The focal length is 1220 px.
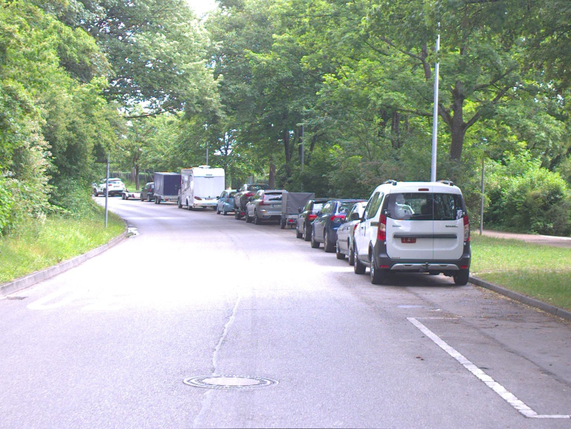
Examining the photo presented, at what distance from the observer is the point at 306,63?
173ft

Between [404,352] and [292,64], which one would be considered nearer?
[404,352]

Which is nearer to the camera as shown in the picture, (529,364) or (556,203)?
(529,364)

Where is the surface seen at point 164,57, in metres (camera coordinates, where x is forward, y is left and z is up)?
(47.38, 4.69, 6.06)

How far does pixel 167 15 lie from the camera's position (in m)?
53.3

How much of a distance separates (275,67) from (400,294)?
33.9 meters

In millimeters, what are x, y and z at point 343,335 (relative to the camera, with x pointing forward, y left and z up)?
(13616, -642, -1330)

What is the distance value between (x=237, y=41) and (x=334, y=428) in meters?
55.0

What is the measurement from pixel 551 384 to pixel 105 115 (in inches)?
1207

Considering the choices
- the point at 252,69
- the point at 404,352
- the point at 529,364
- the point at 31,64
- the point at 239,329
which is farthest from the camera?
the point at 252,69

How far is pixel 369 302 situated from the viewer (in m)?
17.8

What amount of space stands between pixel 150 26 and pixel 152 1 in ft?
10.7

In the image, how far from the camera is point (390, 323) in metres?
15.0

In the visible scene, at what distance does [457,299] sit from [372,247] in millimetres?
4388

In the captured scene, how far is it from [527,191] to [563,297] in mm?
30508

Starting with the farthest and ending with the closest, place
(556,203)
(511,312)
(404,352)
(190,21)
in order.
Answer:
(190,21) > (556,203) > (511,312) > (404,352)

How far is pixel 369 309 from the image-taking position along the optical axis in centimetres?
1670

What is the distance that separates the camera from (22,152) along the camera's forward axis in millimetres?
26765

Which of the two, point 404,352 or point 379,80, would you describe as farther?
point 379,80

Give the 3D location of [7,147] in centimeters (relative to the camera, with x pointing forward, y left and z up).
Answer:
(2634, 599, 143)

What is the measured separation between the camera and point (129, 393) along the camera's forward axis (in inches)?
371

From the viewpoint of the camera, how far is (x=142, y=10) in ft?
168

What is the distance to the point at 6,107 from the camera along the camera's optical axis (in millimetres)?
21092
